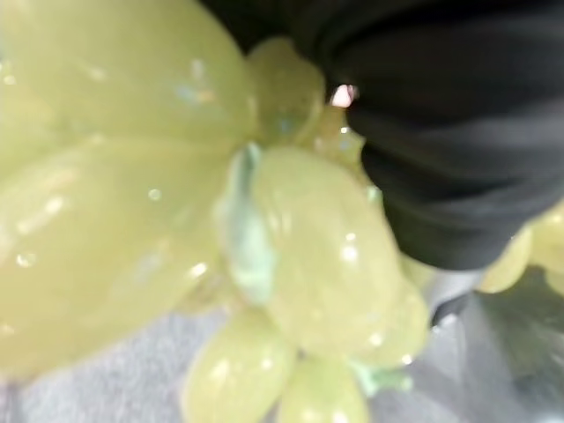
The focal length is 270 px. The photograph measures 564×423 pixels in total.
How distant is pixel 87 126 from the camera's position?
0.060 metres

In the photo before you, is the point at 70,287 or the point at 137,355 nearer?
the point at 70,287

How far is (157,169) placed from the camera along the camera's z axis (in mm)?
64

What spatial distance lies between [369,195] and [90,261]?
71mm

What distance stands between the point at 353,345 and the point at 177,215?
0.053 meters

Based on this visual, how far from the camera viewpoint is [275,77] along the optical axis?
2.84 inches

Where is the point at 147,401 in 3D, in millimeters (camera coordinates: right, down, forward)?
(-222, 275, 440)

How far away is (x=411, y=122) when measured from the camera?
46mm

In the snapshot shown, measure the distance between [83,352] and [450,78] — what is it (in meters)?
0.102

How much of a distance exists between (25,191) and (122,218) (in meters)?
0.049

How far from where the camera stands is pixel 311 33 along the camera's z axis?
0.049 metres

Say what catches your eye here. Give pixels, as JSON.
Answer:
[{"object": "grapes", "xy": [308, 256]}]

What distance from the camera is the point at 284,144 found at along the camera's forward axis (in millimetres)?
82

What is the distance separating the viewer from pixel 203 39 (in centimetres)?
6.0

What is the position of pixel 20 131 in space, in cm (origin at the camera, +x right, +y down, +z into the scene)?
(-8.0, -2.9, 8.3)

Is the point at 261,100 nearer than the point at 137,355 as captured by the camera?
Yes

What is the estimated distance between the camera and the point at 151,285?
0.074 m

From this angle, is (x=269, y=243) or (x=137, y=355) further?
(x=137, y=355)
